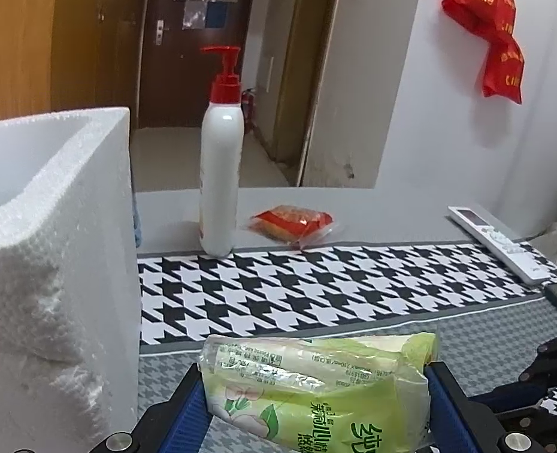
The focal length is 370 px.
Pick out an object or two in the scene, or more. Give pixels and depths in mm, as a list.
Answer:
- table (345,286): 344 mm

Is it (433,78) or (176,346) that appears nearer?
(176,346)

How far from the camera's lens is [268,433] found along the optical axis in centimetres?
9.6

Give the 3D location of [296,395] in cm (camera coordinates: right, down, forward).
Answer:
(0.5, 4.8, 9.8)

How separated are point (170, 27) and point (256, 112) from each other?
4.161 feet

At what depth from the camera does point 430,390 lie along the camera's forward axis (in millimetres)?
95

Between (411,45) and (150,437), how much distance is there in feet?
4.689

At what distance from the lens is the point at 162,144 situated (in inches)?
122.71

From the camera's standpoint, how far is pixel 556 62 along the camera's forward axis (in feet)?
4.324

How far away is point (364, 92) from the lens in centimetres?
153.4

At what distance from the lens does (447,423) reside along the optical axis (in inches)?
3.17

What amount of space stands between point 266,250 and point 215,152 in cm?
12.3

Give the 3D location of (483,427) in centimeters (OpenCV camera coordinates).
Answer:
(4.9, 4.8, 6.9)

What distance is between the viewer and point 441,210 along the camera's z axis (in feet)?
1.803

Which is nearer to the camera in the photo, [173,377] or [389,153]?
[173,377]

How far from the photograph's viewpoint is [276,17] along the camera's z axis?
9.554 feet

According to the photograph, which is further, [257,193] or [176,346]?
[257,193]

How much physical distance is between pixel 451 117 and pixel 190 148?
2.257 m
